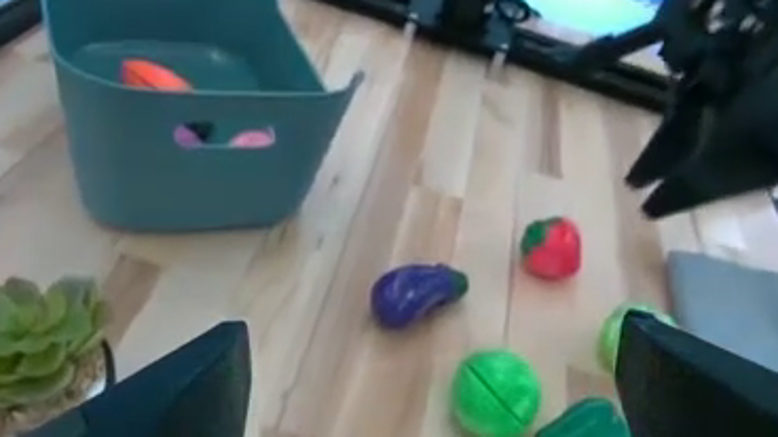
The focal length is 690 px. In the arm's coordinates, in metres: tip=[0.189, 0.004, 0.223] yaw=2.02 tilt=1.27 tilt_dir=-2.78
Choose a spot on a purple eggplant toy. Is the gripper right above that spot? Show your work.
Purple eggplant toy: pixel (417, 288)
Where the gripper would land: below the image
Error right in the image ≈ 0.080 m
Error up in the image ≈ 0.242 m
Image right, in the arm's axes = (cos(yaw), sin(yaw)) = (cos(2.02), sin(2.02)) = (-0.434, 0.901)
Image up, in the arm's axes = (-sin(yaw), cos(yaw)) = (-0.901, -0.434)
Move = error right × image right + error up × image up = 0.080 × (-0.434, 0.901) + 0.242 × (-0.901, -0.434) = (-0.253, -0.033) m
New position = tip + move = (0.189, 0.004) + (-0.253, -0.033) = (-0.064, -0.029) m
Length of the move = √((-0.253)² + (-0.033)²) = 0.255 m
Lined up (within 0.02 m)? 0.255 ≥ 0.02, so no
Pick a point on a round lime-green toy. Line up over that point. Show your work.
Round lime-green toy: pixel (497, 389)
Where the gripper would land: below the image
Error right in the image ≈ 0.118 m
Error up in the image ≈ 0.163 m
Image right, in the arm's axes = (cos(yaw), sin(yaw)) = (cos(2.02), sin(2.02)) = (-0.434, 0.901)
Image up, in the arm's axes = (-sin(yaw), cos(yaw)) = (-0.901, -0.434)
Move = error right × image right + error up × image up = 0.118 × (-0.434, 0.901) + 0.163 × (-0.901, -0.434) = (-0.198, 0.036) m
New position = tip + move = (0.189, 0.004) + (-0.198, 0.036) = (-0.009, 0.040) m
Length of the move = √((-0.198)² + 0.036²) = 0.201 m
Lined up before the move (within 0.02 m)? 0.201 ≥ 0.02, so no
